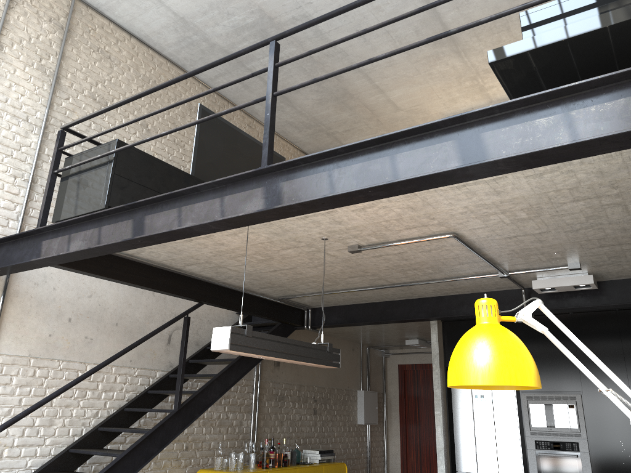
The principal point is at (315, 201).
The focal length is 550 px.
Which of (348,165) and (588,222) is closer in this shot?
(348,165)

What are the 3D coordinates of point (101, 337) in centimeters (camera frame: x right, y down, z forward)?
(-203, 129, 517)

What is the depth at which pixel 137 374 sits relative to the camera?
17.8 feet

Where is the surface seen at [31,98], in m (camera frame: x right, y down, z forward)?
(-2.61, -0.95, 5.01)

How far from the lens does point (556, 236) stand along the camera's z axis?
3606 millimetres

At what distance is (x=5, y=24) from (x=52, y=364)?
10.1 ft

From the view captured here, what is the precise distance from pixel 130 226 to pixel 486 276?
113 inches

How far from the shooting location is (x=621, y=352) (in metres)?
5.44

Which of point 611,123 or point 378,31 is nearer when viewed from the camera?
point 611,123

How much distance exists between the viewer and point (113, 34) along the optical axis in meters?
5.97

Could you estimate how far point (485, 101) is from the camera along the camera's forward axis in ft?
23.9

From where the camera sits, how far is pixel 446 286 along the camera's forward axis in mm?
5036

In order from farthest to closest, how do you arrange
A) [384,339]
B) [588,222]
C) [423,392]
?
[423,392], [384,339], [588,222]

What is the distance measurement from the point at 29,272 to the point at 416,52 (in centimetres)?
463

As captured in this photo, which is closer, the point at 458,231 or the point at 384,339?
the point at 458,231

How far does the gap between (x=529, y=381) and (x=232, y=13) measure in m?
5.41

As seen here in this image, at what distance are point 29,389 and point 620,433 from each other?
5384 millimetres

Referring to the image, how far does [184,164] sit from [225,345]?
4113 millimetres

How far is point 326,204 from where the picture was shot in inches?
100

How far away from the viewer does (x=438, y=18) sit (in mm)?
5807

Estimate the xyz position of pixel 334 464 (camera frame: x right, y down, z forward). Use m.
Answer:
(0.24, 3.31, 6.85)

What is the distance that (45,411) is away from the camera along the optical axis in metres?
4.60

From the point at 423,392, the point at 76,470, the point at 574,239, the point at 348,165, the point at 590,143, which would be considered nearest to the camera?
the point at 590,143
